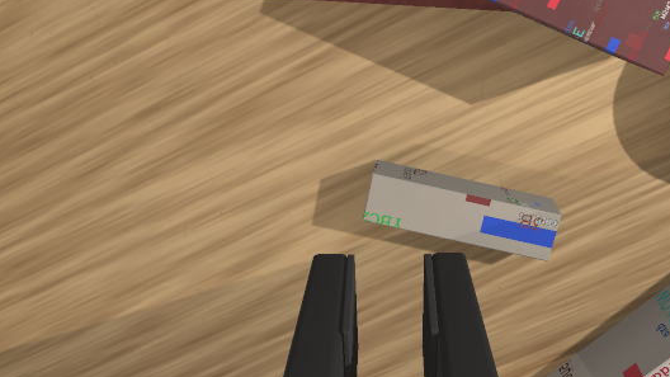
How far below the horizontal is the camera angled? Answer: 72 degrees.
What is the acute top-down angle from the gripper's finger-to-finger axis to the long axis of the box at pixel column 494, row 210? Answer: 12 degrees.
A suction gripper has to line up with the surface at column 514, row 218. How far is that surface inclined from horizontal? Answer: 0 degrees.
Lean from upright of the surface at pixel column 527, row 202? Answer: 1 degree.
